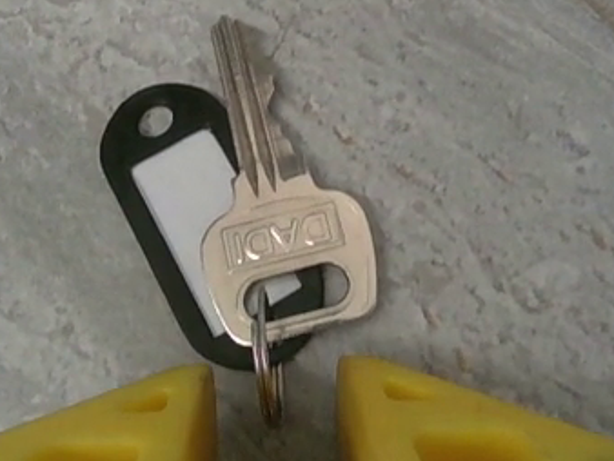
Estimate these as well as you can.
Prompt: Counting sideways only, which of the silver key @ x=286, y=227 or the black tag @ x=164, y=218 sits farther from the right side of the frame?
Response: The black tag

Prompt: Does a tool sliding straight from the black tag @ x=164, y=218 to the silver key @ x=286, y=227 move toward the image's right edge?
Response: Yes

